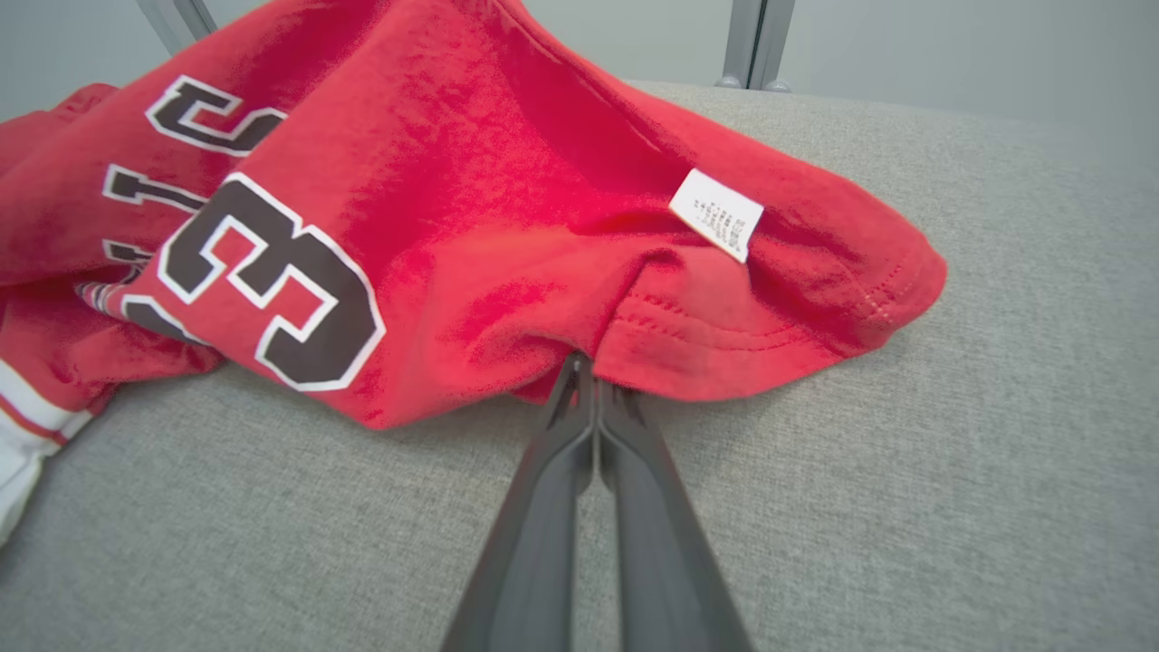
From one end to the other, the small white care label at x=713, y=209 is roughly 2.6 centimetres.
distance from the small white care label at x=713, y=209 to the garment at x=351, y=209 is roughly 11.8 centimetres
